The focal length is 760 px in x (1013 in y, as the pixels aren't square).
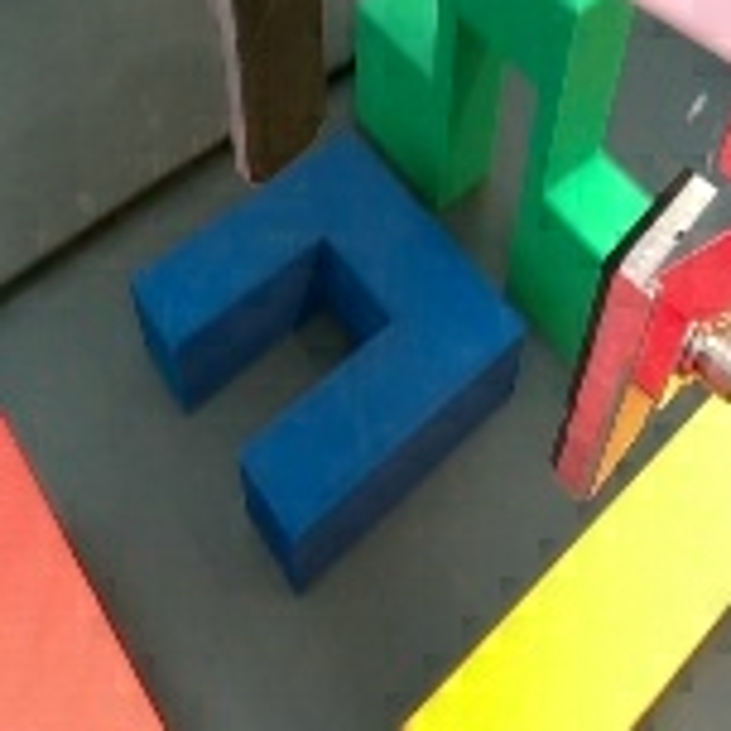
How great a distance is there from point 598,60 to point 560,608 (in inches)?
5.24

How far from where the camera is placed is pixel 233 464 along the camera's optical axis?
0.27 metres

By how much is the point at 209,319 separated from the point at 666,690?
169 millimetres

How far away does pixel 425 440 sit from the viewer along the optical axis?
25.0cm

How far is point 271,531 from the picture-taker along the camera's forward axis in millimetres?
238

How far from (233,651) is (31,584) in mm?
69

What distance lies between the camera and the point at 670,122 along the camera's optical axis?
35.7cm

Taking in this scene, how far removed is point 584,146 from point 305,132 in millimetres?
146

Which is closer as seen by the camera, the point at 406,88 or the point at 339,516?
the point at 339,516

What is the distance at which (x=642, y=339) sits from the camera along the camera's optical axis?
0.11 metres

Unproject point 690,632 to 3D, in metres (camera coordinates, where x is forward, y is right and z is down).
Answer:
(0.201, 0.089, 0.055)

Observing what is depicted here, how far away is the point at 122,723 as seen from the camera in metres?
0.17

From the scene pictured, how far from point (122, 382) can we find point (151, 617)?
7.5 cm

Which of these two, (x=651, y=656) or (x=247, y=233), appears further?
(x=247, y=233)

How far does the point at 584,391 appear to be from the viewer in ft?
0.41

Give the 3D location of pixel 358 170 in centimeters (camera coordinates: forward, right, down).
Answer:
(29.5, -0.3, -5.6)

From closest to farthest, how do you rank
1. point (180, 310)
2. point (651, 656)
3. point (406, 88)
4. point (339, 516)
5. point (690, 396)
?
point (651, 656), point (339, 516), point (180, 310), point (690, 396), point (406, 88)

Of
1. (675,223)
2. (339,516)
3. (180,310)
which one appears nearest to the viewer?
(675,223)

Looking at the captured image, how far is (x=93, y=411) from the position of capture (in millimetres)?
278

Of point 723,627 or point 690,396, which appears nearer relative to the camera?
point 723,627

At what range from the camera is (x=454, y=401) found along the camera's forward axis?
25.1 cm

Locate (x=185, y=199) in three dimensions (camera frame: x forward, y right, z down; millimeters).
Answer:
(329, -78, -53)

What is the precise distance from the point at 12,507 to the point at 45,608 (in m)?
0.03
